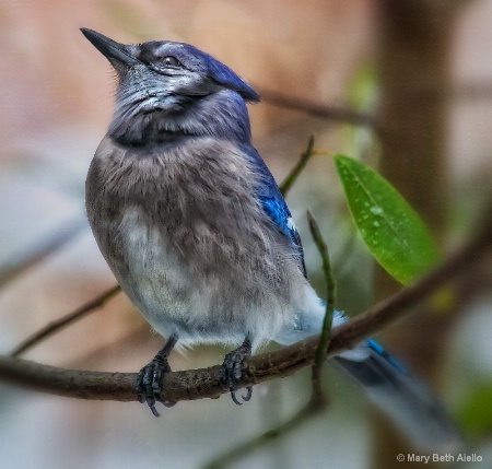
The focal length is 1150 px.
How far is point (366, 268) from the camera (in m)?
0.521
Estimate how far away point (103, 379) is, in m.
0.472
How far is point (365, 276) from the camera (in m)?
0.523
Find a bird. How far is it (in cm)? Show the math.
Location: (215, 229)
Opposite edges: (81, 28), (432, 445)
Apparent size = √((432 - 81)² + (445 - 28)²) = 545 px
Actual size ≈ 24.0 cm
Depth = focal length · actual size / apparent size = 1150 · 24.0 / 545 = 50.6 cm
